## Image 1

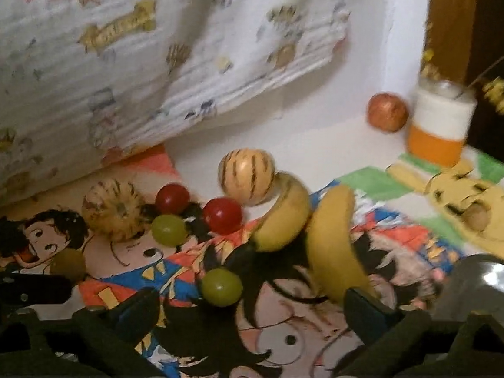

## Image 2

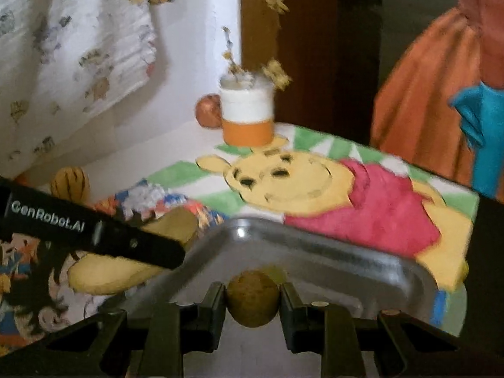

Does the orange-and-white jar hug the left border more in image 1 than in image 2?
No

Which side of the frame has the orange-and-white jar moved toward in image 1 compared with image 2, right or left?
Right

